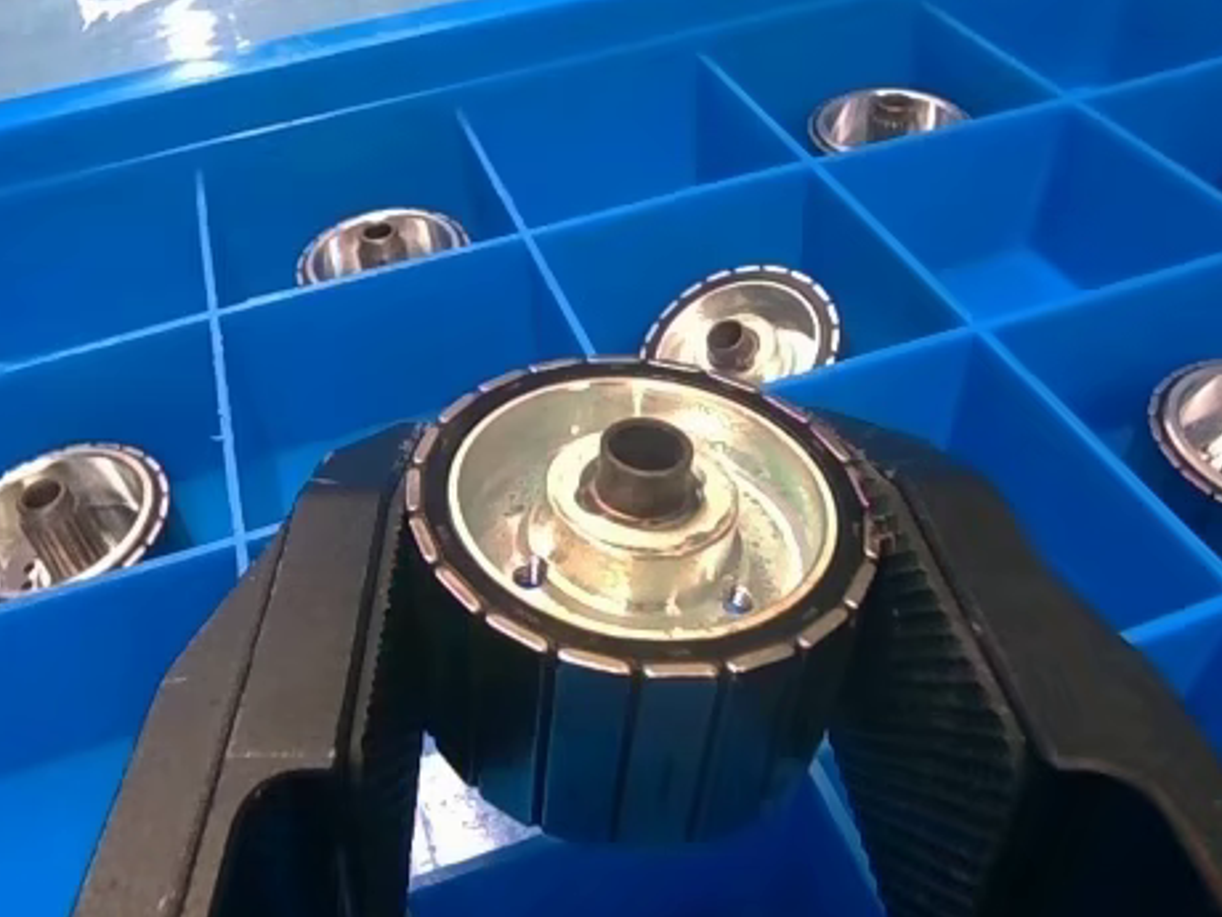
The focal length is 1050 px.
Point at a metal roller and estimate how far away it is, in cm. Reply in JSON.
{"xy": [649, 543], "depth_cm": 7.3}
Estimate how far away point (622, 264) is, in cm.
19.5
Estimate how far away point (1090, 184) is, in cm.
21.1
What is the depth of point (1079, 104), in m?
0.210
